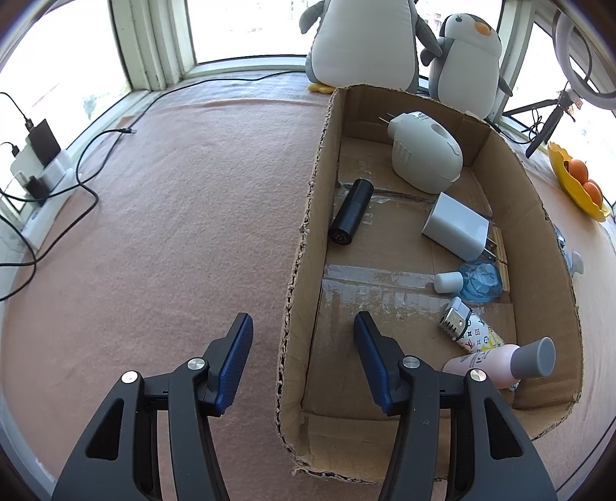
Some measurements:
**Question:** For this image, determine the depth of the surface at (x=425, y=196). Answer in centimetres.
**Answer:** About 17.8 centimetres

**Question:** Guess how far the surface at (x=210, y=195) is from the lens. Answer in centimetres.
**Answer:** About 18.4 centimetres

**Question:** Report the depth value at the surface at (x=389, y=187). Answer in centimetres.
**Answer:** About 18.1 centimetres

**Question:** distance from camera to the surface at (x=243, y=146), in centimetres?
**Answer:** About 21.8 centimetres

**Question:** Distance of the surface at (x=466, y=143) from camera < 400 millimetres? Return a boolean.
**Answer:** True

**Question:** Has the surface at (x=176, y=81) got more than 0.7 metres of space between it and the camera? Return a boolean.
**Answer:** False

